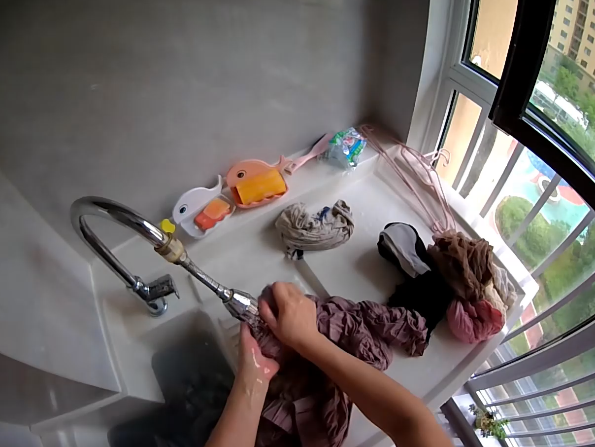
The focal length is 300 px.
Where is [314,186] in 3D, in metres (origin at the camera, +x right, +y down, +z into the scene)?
(0.043, -0.089, 0.738)

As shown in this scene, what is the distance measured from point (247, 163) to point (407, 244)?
1.311ft

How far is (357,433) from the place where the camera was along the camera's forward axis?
1.480 feet

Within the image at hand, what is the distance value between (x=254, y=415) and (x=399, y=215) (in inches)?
22.10

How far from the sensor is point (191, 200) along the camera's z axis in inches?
25.15

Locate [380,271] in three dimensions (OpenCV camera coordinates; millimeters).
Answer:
(181, 101, 632)

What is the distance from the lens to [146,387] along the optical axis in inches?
20.77

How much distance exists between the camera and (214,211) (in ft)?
2.174

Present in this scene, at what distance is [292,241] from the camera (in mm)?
671

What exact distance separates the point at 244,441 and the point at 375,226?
540 mm

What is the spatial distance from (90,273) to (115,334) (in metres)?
0.174

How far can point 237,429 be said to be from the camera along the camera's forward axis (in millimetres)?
394

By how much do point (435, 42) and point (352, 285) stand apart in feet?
1.998

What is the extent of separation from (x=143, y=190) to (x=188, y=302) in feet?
0.892

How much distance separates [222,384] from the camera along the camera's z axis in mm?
614

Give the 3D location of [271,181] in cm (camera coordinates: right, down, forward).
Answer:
(-5.8, -9.6, 68.4)

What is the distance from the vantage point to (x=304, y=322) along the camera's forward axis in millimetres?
491

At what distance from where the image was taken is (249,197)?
67.0 cm
